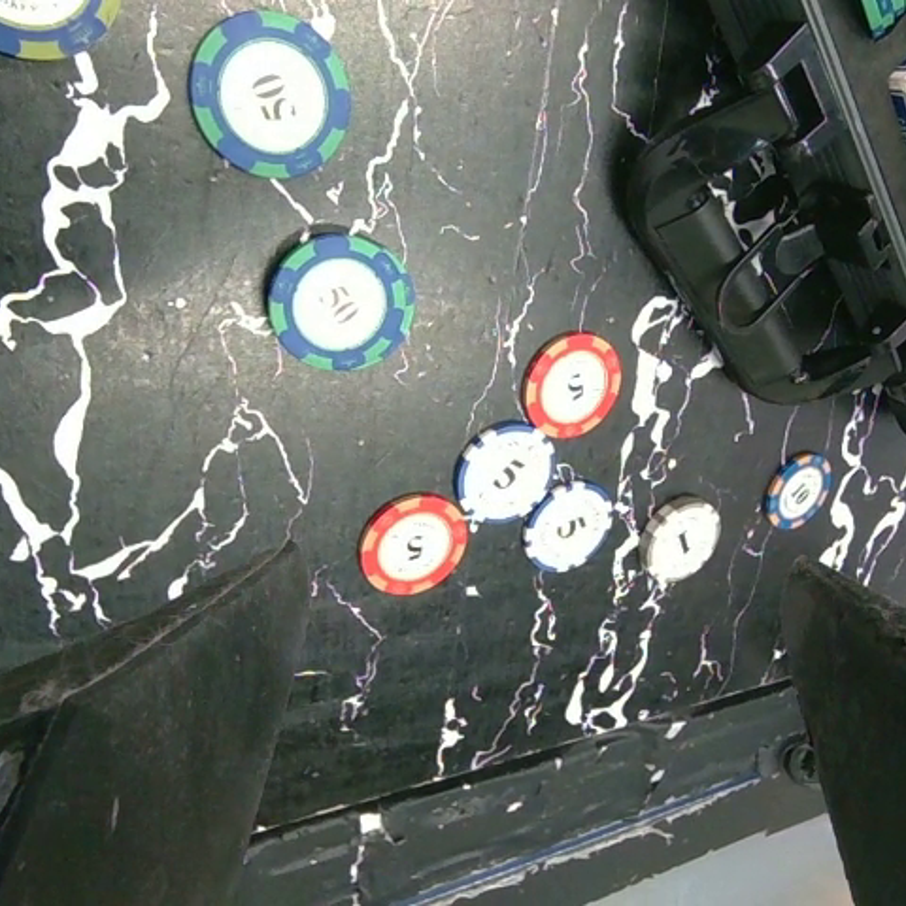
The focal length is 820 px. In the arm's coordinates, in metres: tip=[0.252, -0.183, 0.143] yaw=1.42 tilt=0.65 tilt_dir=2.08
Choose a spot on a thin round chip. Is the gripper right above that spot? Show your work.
Thin round chip: at (268, 83)
Spot straight below the gripper: (332, 352)
Error right in the picture ≈ -0.007 m
Error up in the picture ≈ 0.072 m
Picture right, in the arm's axes = (cos(yaw), sin(yaw)) = (cos(1.42), sin(1.42)) = (0.150, 0.989)
Picture up, in the arm's axes = (-sin(yaw), cos(yaw)) = (-0.989, 0.150)
Move = error right × picture right + error up × picture up = -0.007 × (0.150, 0.989) + 0.072 × (-0.989, 0.150) = (-0.072, 0.004) m
Target = tip + move = (0.252, -0.183) + (-0.072, 0.004) = (0.180, -0.179) m
Length of the move = √((-0.072)² + 0.004²) = 0.072 m
Lined up (within 0.02 m)? 0.072 ≥ 0.02, so no
